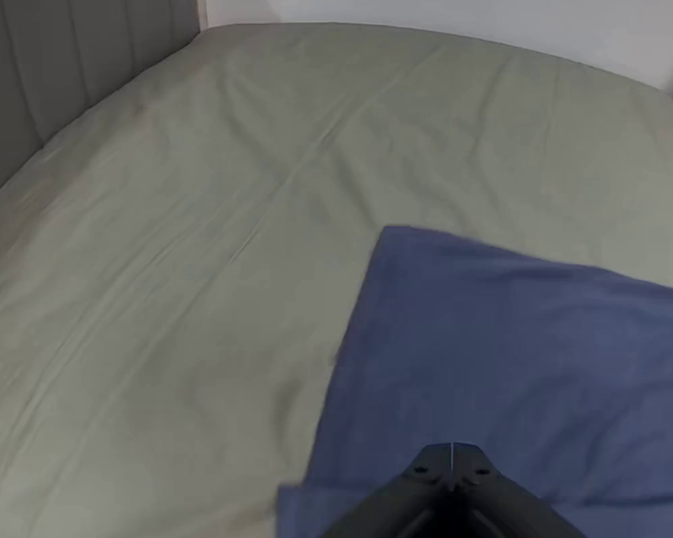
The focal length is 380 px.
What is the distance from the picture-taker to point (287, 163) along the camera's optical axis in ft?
1.45

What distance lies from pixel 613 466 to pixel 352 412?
0.608 ft

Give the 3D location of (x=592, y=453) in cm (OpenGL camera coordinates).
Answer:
(16.5, -12.9, -19.8)

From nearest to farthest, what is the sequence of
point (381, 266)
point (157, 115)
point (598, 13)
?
1. point (381, 266)
2. point (157, 115)
3. point (598, 13)

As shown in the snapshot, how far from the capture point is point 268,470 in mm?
224

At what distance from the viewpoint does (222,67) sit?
70.6 cm

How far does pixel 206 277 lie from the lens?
337 millimetres

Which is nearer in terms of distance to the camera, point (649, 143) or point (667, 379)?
point (667, 379)

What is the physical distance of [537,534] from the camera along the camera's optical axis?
54mm

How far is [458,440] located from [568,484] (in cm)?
8.1

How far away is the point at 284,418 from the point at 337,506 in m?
0.07

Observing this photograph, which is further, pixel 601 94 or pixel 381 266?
pixel 601 94

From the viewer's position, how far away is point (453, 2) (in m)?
0.83

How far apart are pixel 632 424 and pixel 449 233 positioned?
0.23 meters

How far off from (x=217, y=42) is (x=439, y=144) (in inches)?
28.85

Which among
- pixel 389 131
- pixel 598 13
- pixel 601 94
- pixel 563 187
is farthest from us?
pixel 598 13

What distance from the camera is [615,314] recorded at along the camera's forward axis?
0.27 metres

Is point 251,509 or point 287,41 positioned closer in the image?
point 251,509

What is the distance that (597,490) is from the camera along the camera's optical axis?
0.590ft

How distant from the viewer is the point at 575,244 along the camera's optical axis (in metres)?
0.33

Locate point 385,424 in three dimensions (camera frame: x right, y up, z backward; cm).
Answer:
(2.8, -10.2, -23.7)

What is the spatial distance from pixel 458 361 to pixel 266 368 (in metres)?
0.14

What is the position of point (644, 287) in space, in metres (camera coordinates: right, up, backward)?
(0.298, -0.017, -0.290)
